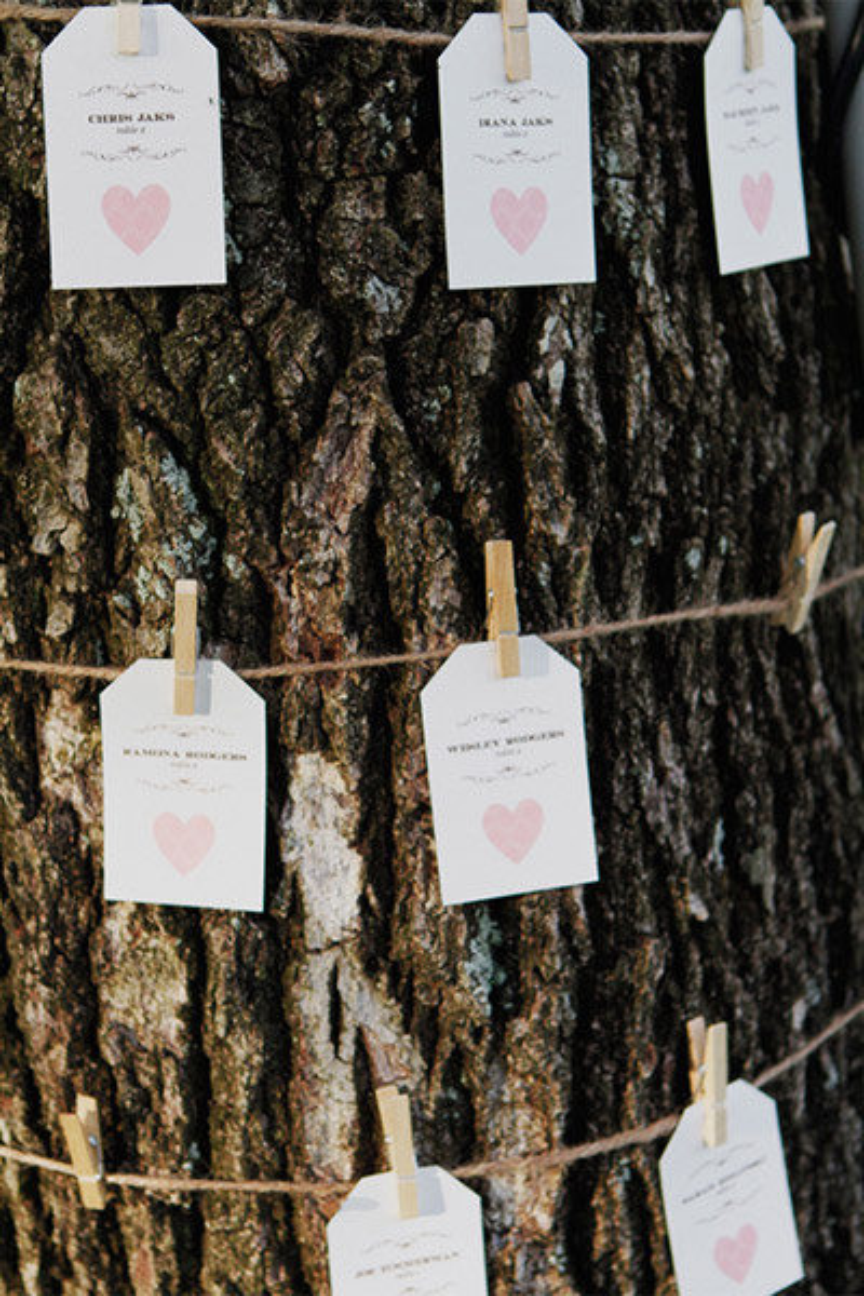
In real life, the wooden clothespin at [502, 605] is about 1.8 inches long.
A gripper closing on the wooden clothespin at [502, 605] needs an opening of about 0.4 inches.
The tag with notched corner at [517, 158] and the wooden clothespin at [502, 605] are 5.8 inches apart.
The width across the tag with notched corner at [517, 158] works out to 1.9 inches.
